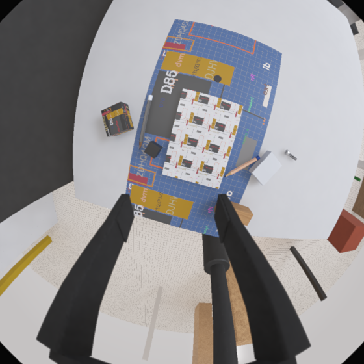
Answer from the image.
fingertips to the coin under 30 inches? (Y/N)
=> Y
fingertips to the block seen at (153,149) under 20 inches? (Y/N)
=> Y
fingertips to the box seen at (117,120) under 6.1 inches? (Y/N)
=> N
